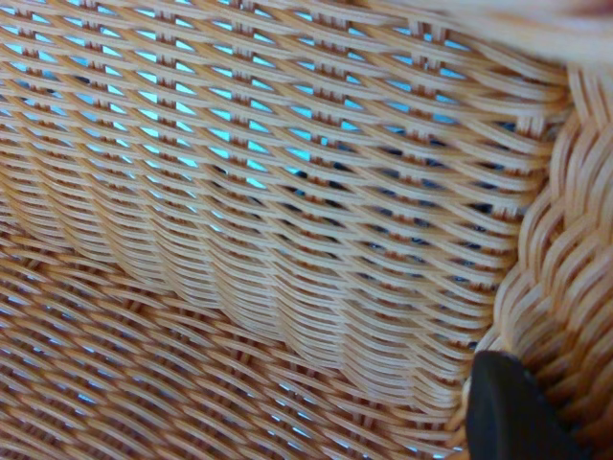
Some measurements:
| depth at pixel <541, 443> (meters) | 0.089 |
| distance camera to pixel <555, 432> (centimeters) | 9.2 |
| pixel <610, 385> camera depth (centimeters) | 10.6 |
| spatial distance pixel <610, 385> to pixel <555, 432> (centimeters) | 2.2 |
